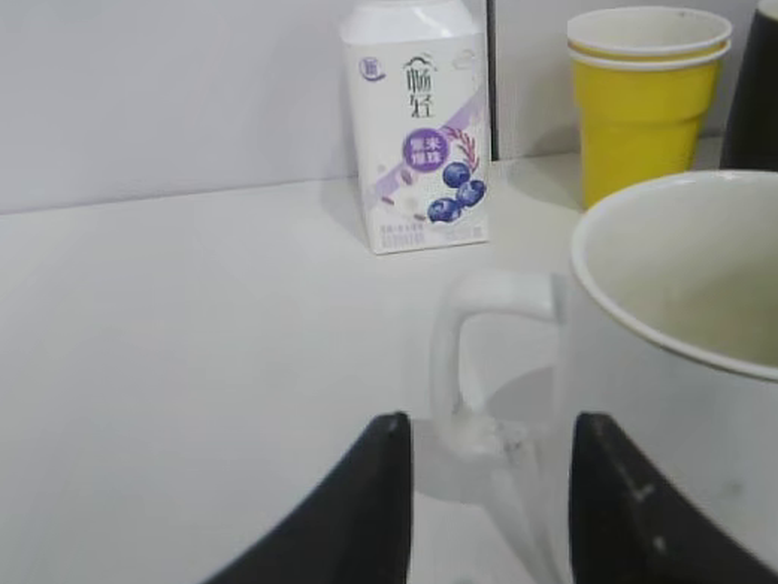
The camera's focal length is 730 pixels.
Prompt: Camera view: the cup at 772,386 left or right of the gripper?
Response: Right

